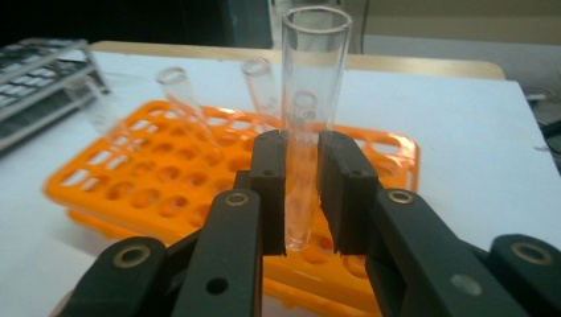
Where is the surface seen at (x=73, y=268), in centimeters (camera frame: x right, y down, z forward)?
(-14.7, 7.9, 20.3)

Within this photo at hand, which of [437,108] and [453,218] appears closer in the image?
[453,218]

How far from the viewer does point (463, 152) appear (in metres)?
0.252

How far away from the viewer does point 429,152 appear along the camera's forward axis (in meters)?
0.257

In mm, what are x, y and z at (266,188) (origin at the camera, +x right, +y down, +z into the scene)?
(-4, 8, 79)

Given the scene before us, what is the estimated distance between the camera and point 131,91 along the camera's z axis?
1.328 feet

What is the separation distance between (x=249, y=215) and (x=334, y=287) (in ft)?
0.272

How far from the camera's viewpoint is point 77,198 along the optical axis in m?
0.187

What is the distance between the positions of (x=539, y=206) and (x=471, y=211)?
4.7 cm

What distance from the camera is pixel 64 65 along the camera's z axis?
352mm

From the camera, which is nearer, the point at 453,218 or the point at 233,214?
the point at 233,214

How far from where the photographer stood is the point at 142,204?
0.181 metres

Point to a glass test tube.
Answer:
(310,126)

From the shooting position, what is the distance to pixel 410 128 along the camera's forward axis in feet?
0.934

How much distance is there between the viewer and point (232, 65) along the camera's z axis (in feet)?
1.450

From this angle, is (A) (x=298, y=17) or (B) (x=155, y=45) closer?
(A) (x=298, y=17)

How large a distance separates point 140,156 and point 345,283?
0.167 metres

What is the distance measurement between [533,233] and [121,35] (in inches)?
51.29
